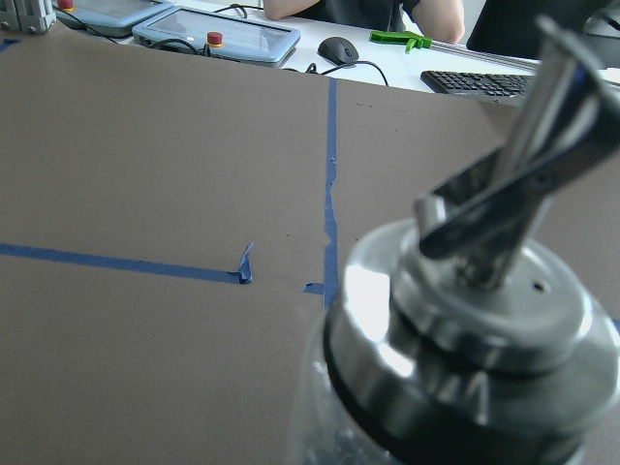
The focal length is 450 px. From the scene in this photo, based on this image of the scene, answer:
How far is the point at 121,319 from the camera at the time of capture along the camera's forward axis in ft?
0.867

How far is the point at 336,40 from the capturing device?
3.265 ft

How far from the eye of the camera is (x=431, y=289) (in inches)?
5.55

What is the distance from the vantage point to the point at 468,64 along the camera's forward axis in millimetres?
1091

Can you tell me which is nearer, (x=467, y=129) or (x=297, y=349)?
(x=297, y=349)

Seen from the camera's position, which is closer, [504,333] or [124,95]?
[504,333]

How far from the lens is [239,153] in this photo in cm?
42.9

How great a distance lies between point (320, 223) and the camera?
364 millimetres

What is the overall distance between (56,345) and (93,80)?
1.189 ft

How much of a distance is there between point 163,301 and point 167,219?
0.082 metres

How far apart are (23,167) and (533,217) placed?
1.252 ft

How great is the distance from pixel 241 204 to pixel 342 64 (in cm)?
68.4

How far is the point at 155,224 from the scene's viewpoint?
33.4 centimetres

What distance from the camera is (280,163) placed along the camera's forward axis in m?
0.426

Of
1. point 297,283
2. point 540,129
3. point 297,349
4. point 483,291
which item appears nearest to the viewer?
point 540,129

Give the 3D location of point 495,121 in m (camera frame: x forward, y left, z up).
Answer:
(0.587, -0.241, 0.144)

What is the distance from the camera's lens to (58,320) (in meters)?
0.257

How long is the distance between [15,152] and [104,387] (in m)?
0.251

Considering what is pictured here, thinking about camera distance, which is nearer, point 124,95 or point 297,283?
point 297,283

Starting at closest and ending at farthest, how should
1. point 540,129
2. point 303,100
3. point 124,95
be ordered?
1. point 540,129
2. point 124,95
3. point 303,100

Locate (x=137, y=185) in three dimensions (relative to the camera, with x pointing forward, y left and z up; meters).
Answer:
(0.366, 0.142, 0.037)

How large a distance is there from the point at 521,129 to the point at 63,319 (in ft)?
0.836

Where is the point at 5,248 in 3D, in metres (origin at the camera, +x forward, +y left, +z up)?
(0.293, 0.201, -0.011)
